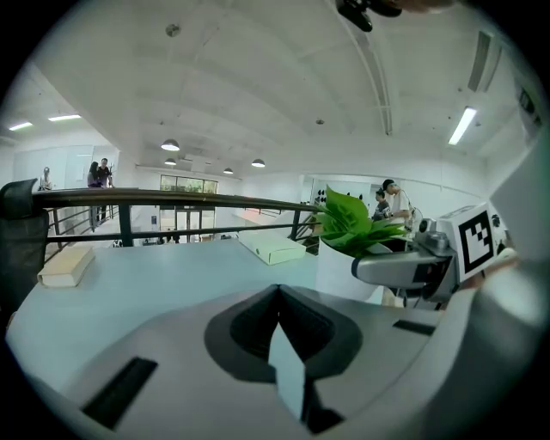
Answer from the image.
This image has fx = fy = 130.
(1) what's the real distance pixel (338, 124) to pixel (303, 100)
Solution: 129 centimetres.
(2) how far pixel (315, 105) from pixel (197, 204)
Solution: 365 centimetres.
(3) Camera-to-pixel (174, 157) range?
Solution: 477 centimetres.
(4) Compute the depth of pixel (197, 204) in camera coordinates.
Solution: 68 centimetres.
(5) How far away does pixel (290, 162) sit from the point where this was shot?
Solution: 490 centimetres.
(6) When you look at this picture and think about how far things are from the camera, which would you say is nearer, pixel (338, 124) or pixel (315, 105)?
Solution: Pixel (315, 105).
